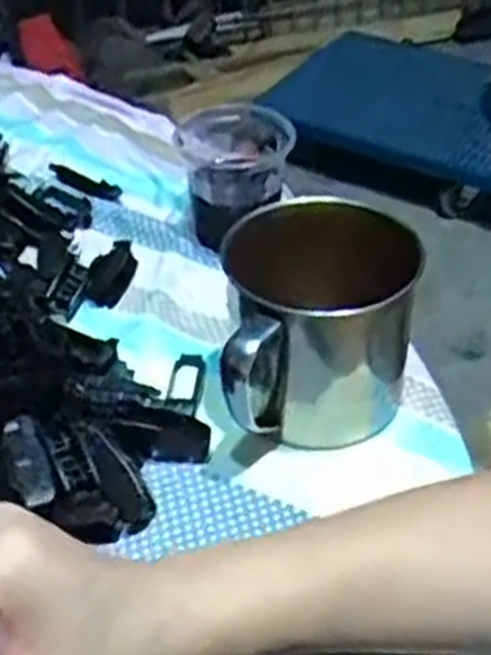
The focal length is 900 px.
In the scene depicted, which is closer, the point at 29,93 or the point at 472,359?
the point at 29,93

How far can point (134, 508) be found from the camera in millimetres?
407

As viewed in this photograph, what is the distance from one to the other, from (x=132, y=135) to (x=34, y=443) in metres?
0.349

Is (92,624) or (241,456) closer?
(92,624)

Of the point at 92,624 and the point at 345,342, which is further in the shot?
the point at 345,342

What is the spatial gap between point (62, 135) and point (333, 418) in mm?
362

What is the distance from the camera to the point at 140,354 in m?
0.508

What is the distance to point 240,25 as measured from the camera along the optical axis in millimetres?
2805

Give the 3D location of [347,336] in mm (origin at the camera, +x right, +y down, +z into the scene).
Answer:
(51, 5, 449)

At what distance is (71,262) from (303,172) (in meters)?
1.653

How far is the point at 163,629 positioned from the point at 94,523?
123 millimetres

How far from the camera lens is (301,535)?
0.346 m

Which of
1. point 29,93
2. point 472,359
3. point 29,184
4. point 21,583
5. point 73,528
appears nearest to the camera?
point 21,583

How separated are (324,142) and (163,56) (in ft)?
3.268

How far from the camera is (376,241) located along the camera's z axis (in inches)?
17.15

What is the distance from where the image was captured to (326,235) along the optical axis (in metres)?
0.447

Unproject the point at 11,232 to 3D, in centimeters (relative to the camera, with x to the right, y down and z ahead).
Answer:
(-14.7, -5.8, 58.4)

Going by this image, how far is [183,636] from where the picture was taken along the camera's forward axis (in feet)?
0.943

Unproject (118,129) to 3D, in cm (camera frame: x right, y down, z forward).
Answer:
(-9.5, -14.8, 70.6)

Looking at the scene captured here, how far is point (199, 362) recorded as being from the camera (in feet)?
1.607

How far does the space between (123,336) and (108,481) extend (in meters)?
0.133

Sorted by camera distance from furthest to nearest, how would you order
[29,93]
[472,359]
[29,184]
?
[472,359] > [29,93] > [29,184]

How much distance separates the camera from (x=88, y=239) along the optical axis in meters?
0.585
